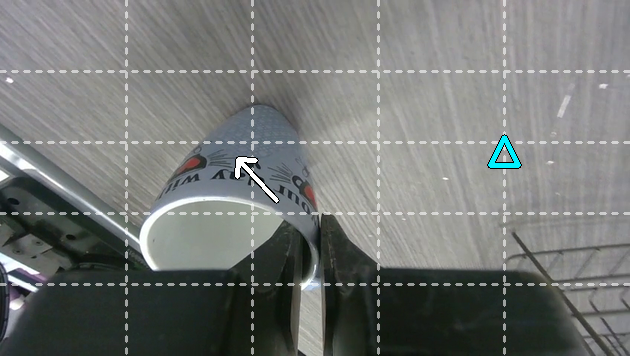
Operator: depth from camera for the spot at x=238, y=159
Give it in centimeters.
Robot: 12.3
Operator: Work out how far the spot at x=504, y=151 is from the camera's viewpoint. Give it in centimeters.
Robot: 21.3
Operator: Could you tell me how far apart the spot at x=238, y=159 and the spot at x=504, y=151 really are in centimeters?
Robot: 18.0
